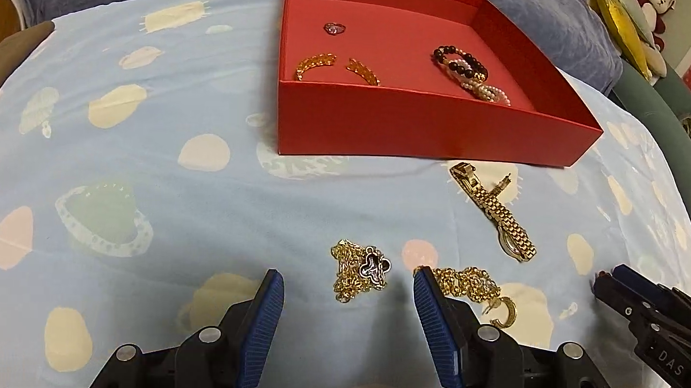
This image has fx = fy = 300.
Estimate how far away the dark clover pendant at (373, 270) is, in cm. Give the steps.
Real size ~ 1.4 cm
Edge pixels: (370, 281), (380, 252)
Apparent size = sqrt((380 - 370)**2 + (281 - 252)**2) = 31 px
Depth = focal length * real size / apparent size = 300 * 1.4 / 31 = 13.5 cm
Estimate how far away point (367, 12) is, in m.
0.278
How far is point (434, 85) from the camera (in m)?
0.225
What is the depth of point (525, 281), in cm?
15.0
